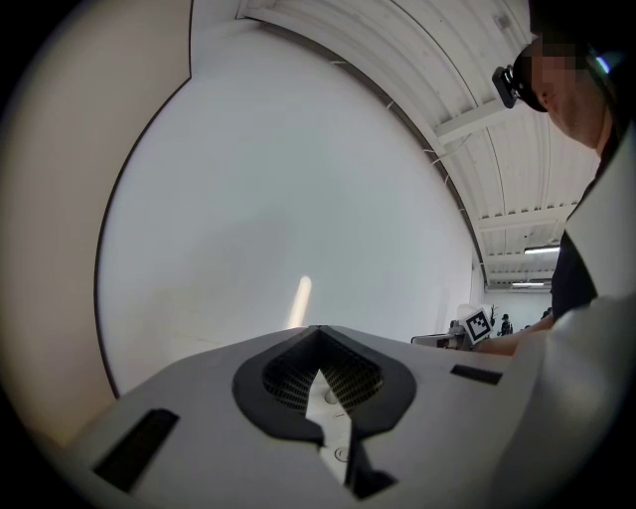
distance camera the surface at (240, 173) From where the picture was taken, the surface at (240, 173) is about 41.6 cm away.
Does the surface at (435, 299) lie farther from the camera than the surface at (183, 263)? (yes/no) yes
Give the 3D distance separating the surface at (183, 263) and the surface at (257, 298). A straight line from the surface at (183, 263) to the surface at (257, 298) would be 23.6 cm long.
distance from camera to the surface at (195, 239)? From where the picture was taken, the surface at (195, 239) is about 34.7 cm away.
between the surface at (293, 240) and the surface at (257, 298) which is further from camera For the surface at (293, 240) versus the surface at (257, 298), the deeper object is the surface at (293, 240).
